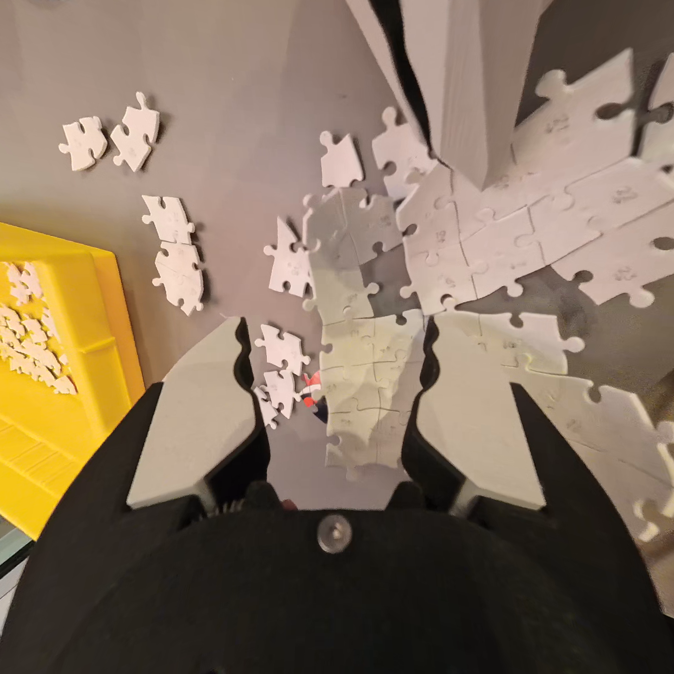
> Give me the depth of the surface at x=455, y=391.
0.08 m.
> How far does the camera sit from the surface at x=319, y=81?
0.12 m.
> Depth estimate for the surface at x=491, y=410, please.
0.08 m.
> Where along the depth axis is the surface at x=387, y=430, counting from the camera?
0.14 m.
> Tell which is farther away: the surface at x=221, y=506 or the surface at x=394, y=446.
The surface at x=394, y=446.
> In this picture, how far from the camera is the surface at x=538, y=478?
0.06 m.
